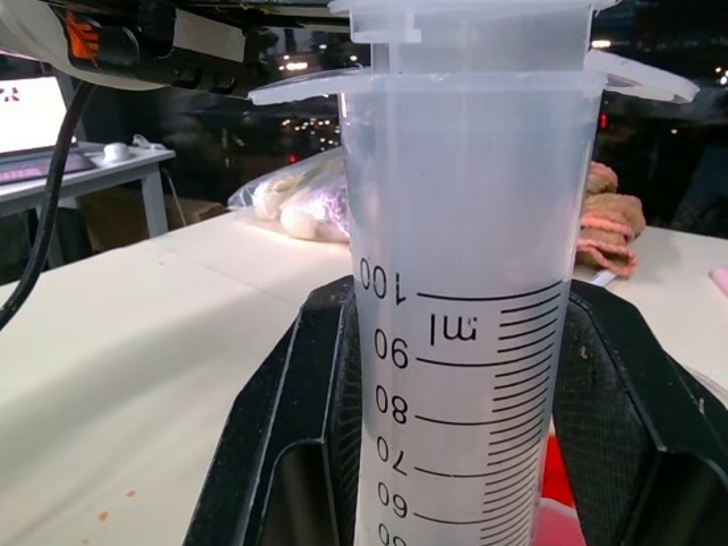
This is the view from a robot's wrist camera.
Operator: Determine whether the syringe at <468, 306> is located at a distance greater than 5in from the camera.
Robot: No
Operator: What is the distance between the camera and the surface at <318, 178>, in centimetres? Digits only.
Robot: 63.1
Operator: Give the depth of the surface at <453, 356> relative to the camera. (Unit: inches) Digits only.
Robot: 2.9
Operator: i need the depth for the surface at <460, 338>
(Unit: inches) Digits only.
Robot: 2.8
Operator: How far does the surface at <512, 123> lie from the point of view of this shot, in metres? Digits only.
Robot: 0.064
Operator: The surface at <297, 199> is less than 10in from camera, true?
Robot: No
